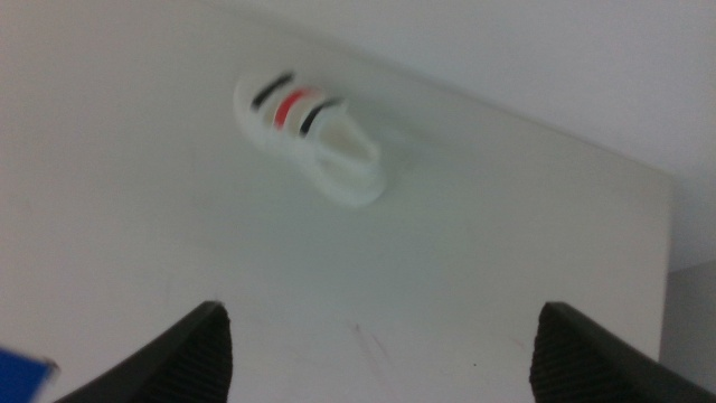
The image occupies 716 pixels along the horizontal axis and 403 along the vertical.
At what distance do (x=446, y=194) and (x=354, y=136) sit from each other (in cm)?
9.6

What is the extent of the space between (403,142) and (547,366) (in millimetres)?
313

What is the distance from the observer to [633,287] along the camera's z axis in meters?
0.403

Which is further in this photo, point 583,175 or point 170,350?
point 583,175

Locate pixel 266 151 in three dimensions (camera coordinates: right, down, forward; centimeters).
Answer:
(-6.4, -4.0, 38.4)

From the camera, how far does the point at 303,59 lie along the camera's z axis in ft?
1.389

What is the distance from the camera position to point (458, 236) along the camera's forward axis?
38.9cm

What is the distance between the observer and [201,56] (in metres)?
0.406

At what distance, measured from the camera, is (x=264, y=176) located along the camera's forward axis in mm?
376

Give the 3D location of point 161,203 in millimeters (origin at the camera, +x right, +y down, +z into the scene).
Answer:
(-131, -1, 352)

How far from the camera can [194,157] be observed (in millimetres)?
370

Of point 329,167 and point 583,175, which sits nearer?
point 329,167

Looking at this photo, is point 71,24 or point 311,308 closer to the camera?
point 311,308

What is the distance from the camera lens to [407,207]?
390 millimetres

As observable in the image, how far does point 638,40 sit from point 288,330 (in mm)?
312

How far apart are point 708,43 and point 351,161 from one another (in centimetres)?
25.3

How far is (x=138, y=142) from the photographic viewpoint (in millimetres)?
366

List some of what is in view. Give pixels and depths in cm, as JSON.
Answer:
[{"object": "shoe", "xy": [313, 133], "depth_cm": 33.5}]
